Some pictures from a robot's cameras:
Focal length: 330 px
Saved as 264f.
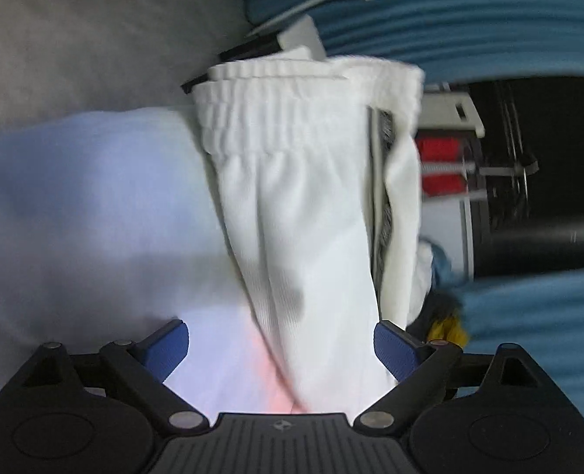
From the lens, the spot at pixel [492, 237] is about 1.56 metres away.
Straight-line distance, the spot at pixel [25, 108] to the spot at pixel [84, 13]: 0.41 metres.
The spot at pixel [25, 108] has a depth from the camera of 0.58 metres.
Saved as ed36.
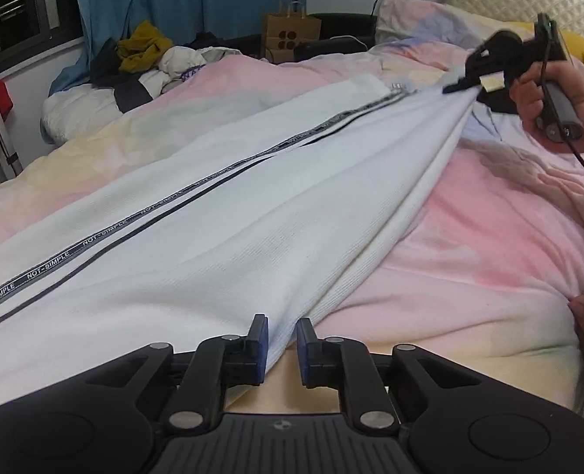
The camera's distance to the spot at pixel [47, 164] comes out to 0.41 metres.
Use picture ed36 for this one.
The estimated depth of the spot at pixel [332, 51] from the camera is 1.19 metres.
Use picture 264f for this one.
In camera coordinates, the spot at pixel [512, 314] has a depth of 1.38 metres.
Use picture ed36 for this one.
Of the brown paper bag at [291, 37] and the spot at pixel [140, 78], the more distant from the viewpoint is the brown paper bag at [291, 37].
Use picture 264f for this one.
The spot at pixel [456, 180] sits 1.34 metres from the camera.
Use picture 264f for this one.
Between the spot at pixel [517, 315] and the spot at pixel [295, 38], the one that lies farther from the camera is the spot at pixel [517, 315].
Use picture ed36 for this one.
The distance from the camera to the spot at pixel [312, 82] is 0.54 metres.
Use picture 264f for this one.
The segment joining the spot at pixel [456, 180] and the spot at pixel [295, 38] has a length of 0.92 metres.
